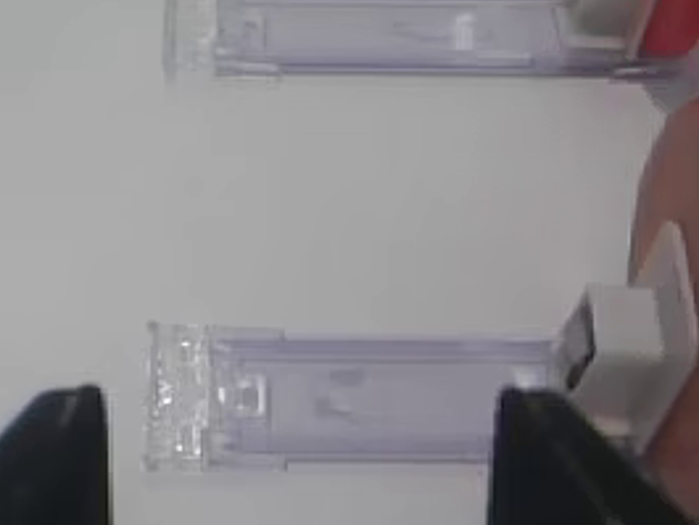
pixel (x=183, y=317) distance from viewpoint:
35.3 cm
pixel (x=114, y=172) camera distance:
37.4 cm
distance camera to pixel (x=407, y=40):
40.6 cm
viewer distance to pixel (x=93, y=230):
36.4 cm
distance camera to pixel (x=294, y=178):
37.8 cm
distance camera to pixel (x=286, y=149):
38.3 cm
